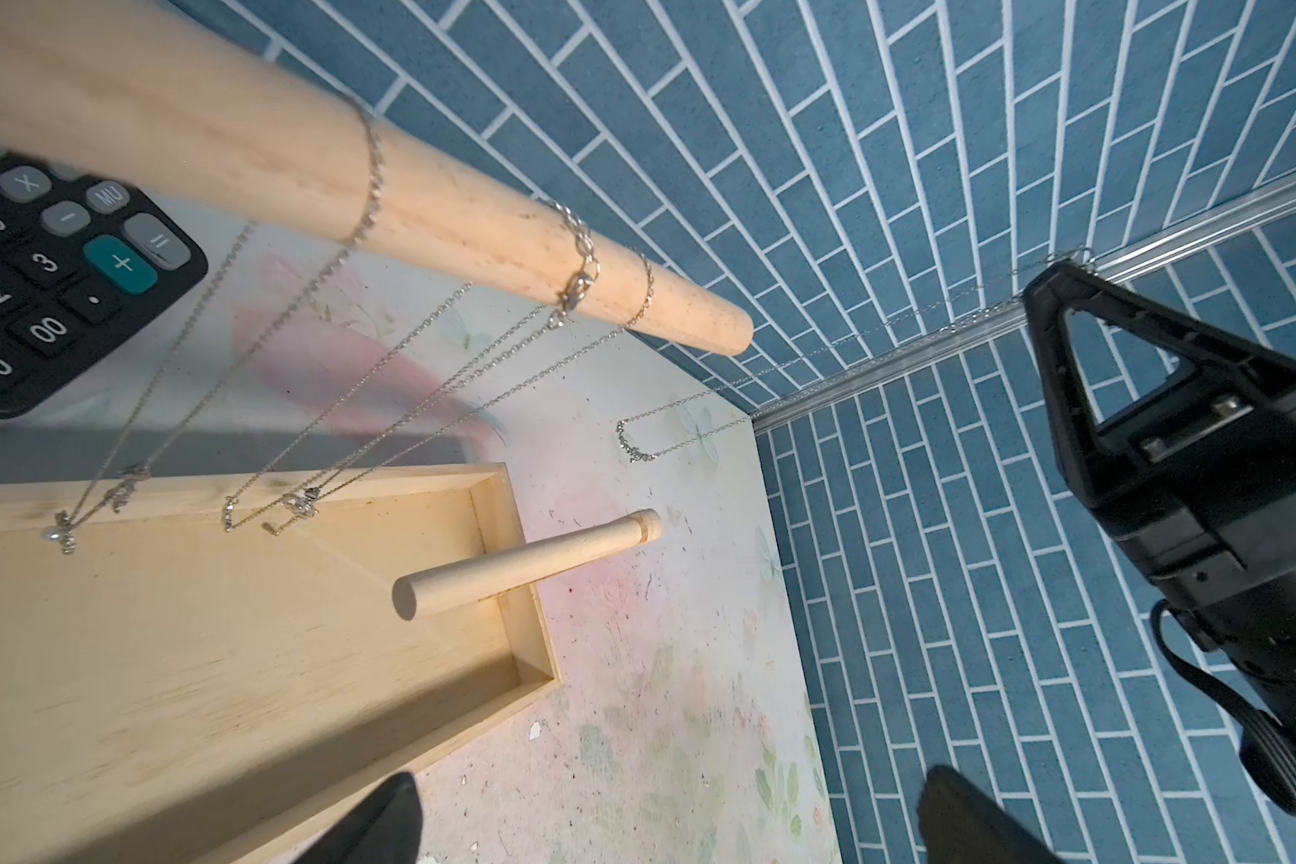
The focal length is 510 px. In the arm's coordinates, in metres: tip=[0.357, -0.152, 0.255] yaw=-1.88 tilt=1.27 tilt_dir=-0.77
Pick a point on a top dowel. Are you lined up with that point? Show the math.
Top dowel: at (104, 86)
Spot straight below the gripper: (198, 808)
Gap right in the picture ≈ -0.101 m
Gap up in the picture ≈ 0.051 m
Picture right, in the arm's axes = (cos(yaw), sin(yaw)) = (cos(-1.88), sin(-1.88)) = (-0.304, -0.953)
Picture up, in the arm's axes = (-sin(yaw), cos(yaw)) = (0.953, -0.304)
Move = gap right × picture right + gap up × picture up = -0.101 × (-0.304, -0.953) + 0.051 × (0.953, -0.304) = (0.079, 0.081) m
New position = tip + move = (0.357, -0.152) + (0.079, 0.081) = (0.436, -0.071) m
Length of the move = √(0.079² + 0.081²) = 0.113 m
Lined up (within 0.02 m)? 0.113 ≥ 0.02, so no
